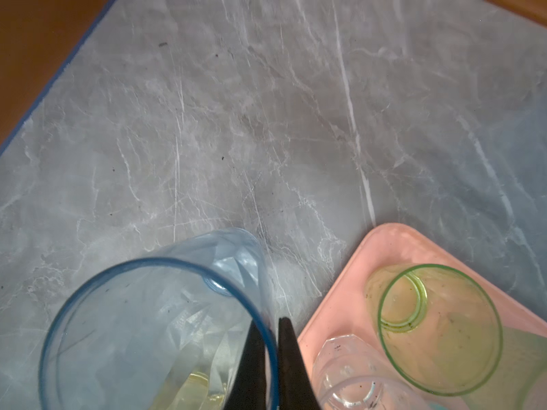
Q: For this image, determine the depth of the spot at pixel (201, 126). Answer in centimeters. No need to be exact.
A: 28
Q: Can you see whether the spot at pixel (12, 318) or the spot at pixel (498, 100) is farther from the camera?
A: spot at pixel (12, 318)
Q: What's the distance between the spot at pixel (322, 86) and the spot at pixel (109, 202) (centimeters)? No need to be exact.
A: 28
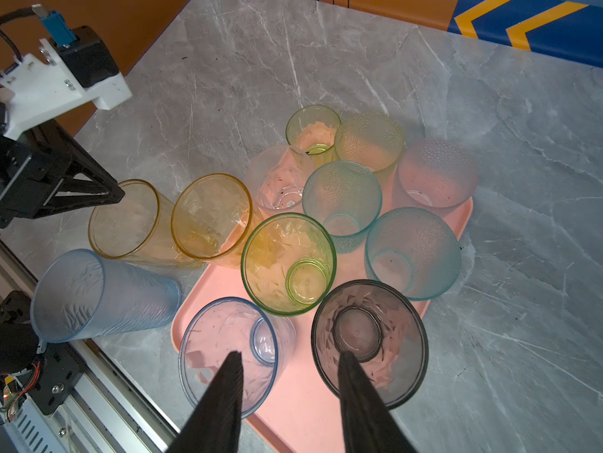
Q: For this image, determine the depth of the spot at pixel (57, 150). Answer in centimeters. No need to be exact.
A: 19
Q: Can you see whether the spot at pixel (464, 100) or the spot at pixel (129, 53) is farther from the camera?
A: spot at pixel (129, 53)
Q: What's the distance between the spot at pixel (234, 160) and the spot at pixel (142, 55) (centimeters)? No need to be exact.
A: 41
